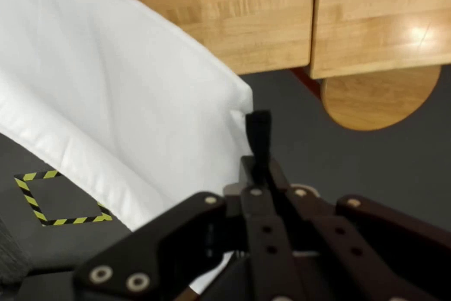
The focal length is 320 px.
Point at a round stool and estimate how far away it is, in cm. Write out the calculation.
Position in the image: (377, 103)
Endpoints: (323, 107), (430, 94)
Size in the image = sqrt((430 - 323)**2 + (107 - 94)**2) = 108 px
Physical size ~ 31.3 cm
Distance from the camera = focal length * physical size / size in the image = 320 * 31.3 / 108 = 92.7 cm
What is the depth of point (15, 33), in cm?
21.2
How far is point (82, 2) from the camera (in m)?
0.190
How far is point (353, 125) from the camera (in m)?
0.991
